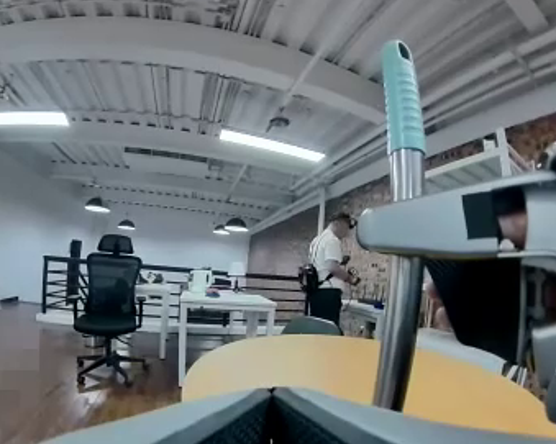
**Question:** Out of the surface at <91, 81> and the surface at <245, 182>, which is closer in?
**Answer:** The surface at <91, 81>.

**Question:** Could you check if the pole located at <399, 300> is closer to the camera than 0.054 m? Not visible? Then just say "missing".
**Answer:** Nope.

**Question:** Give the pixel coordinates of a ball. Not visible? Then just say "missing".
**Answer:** missing

